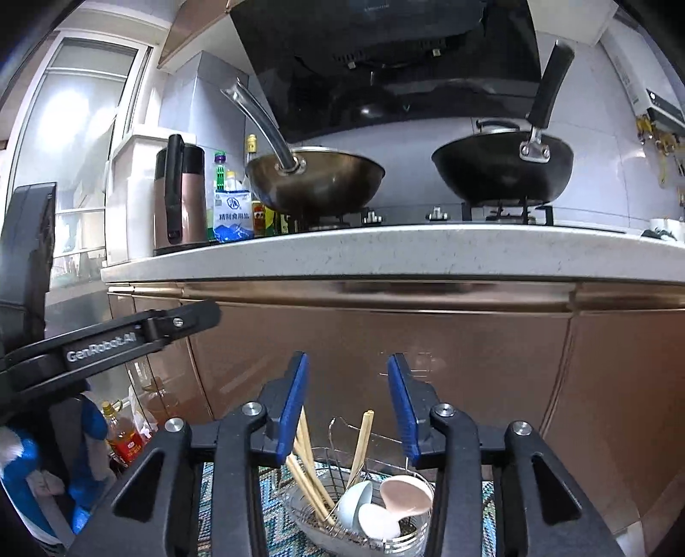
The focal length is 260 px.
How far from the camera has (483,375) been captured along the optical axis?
0.810 feet

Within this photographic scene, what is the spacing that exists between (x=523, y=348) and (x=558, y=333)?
44 millimetres

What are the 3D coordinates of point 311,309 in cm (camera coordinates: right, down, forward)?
(-4.3, 2.0, 30.2)

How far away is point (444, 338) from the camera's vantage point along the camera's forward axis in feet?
0.834

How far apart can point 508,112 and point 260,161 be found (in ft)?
2.413

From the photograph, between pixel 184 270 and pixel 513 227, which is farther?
pixel 184 270

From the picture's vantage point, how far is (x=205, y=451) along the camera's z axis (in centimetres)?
6.3

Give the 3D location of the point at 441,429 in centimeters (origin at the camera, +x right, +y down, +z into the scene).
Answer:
(3.0, 4.5, 7.4)

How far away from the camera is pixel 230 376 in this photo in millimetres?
394

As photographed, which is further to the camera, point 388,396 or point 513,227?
point 388,396

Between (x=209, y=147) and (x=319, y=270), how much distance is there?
85.6 cm

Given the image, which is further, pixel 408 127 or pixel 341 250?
pixel 408 127

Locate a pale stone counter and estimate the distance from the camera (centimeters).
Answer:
(385, 255), 25.1 centimeters

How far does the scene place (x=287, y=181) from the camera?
47.5 centimetres

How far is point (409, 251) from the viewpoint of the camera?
0.241 meters

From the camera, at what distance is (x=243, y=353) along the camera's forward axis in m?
0.365

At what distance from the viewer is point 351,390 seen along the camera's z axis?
1.015 ft

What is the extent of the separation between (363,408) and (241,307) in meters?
0.211

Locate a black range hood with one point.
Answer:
[385,56]
